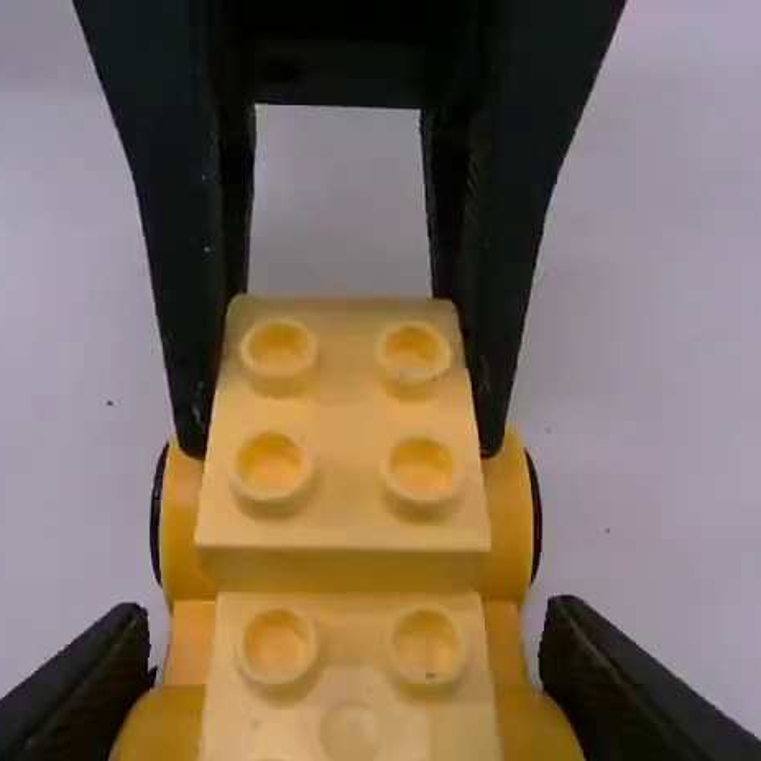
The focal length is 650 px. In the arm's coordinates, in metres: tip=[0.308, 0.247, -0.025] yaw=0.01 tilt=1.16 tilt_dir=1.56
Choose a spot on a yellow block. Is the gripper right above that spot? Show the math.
Yellow block: at (344, 419)
Where the gripper would land: (353, 638)
Offset right in the image ≈ -0.002 m
Offset up in the image ≈ 0.014 m
Image right, in the arm's axes = (cos(yaw), sin(yaw)) = (cos(0.01), sin(0.01)) = (1.000, 0.010)
Image up, in the arm's axes = (-sin(yaw), cos(yaw)) = (-0.010, 1.000)
Move = offset right × image right + offset up × image up = -0.002 × (1.000, 0.010) + 0.014 × (-0.010, 1.000) = (-0.002, 0.014) m
Target = tip + move = (0.308, 0.247) + (-0.002, 0.014) = (0.306, 0.261) m
Length of the move = √((-0.002)² + 0.014²) = 0.014 m
Lined up (within 0.02 m)? 0.014 < 0.02, so yes
